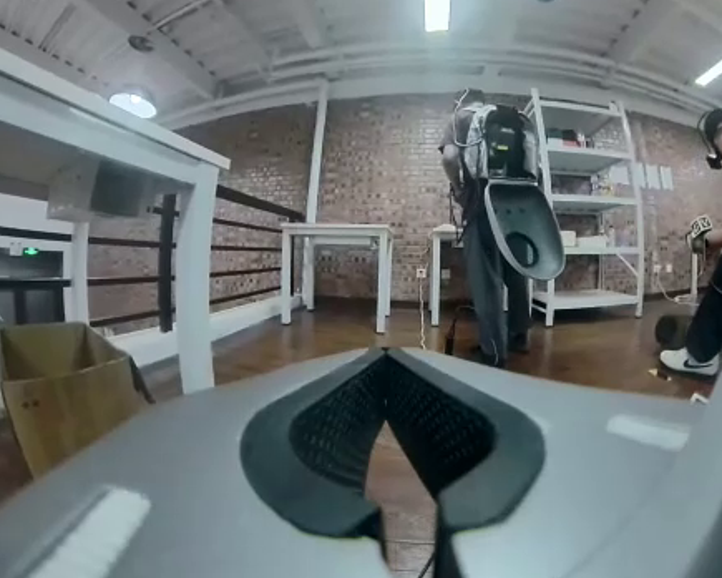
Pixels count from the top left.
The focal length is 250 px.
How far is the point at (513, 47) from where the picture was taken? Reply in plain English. Measured from the camera, the point at (513, 47) is 1.41 m away.
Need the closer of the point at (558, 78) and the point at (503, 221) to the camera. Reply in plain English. Between the point at (558, 78) and the point at (503, 221), the one that comes first in depth is the point at (503, 221).
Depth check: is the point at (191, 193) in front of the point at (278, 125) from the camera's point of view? yes
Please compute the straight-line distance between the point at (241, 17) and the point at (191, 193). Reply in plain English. In the real scene, the point at (241, 17) and the point at (191, 193) are separated by 3.02 m, point to point.
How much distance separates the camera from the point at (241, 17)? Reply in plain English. The camera is separated from the point at (241, 17) by 1.58 m.
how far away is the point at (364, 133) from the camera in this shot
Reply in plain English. By my estimate, the point at (364, 133) is 2.38 m from the camera.
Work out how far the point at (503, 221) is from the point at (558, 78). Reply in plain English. The actual distance between the point at (503, 221) and the point at (558, 78) is close to 2.75 m.
